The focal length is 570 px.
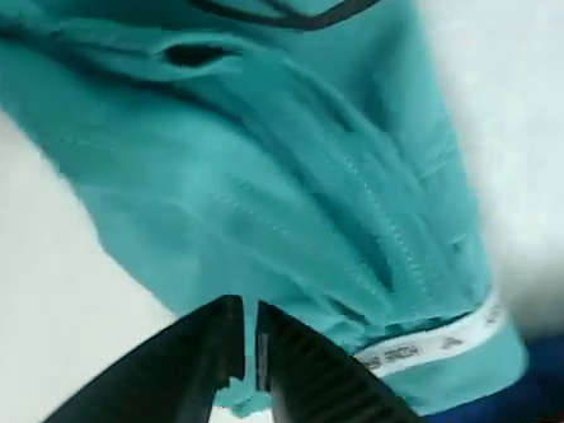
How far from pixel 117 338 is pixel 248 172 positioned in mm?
88

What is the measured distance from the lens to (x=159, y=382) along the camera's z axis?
101mm

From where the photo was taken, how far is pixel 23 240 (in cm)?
19.0

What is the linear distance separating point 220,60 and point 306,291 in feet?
0.23

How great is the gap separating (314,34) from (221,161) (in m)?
0.04

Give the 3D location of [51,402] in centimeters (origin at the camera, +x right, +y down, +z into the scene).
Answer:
(-9.0, 7.4, 22.1)

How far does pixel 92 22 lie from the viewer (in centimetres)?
15.0

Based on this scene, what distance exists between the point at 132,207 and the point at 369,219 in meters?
0.07

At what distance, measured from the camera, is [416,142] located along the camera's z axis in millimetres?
157

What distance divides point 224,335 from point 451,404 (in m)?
0.09

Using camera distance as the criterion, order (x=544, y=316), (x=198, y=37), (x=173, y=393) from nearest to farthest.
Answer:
(x=173, y=393) < (x=198, y=37) < (x=544, y=316)

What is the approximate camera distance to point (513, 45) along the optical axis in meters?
0.15

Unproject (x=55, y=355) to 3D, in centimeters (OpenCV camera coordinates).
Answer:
(-8.4, 5.3, 21.0)

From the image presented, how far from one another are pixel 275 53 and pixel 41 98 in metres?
0.06

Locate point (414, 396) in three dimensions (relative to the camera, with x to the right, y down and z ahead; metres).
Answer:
(0.041, 0.057, 0.175)

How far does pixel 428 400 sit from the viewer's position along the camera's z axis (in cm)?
17.5

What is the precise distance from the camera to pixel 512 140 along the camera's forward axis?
0.16 meters

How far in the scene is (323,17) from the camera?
148mm

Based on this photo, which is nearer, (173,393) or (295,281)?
(173,393)

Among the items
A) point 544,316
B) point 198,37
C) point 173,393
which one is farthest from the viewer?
point 544,316

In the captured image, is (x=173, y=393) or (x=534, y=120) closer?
(x=173, y=393)

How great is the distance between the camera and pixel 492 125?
16.3cm

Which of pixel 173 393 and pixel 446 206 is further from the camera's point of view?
pixel 446 206
